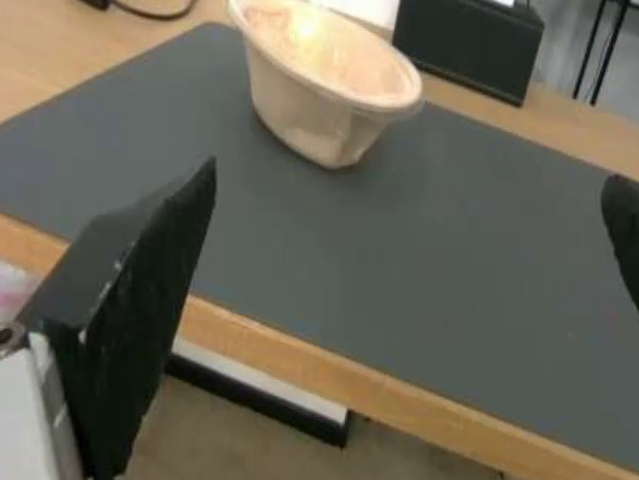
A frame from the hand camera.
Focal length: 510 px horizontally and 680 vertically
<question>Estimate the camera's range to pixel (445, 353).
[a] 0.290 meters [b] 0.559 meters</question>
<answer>a</answer>
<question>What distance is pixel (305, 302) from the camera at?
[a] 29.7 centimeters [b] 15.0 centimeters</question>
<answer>a</answer>
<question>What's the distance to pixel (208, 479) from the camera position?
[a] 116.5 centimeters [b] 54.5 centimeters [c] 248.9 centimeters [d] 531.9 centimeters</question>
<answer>a</answer>
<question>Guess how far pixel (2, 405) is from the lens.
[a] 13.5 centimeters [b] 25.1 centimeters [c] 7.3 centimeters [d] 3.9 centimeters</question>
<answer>c</answer>
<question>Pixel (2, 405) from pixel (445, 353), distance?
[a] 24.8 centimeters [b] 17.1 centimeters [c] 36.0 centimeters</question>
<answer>a</answer>
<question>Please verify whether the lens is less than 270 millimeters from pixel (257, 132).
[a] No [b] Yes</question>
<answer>a</answer>
